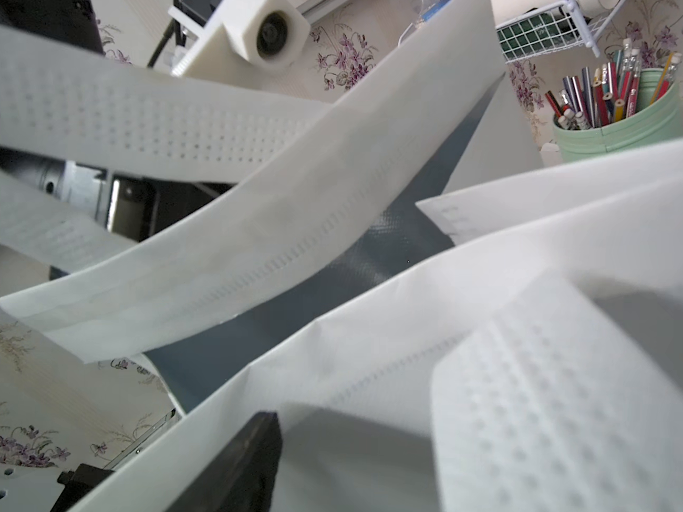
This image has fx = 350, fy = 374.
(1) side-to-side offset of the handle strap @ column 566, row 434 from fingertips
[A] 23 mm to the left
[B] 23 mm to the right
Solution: [B]
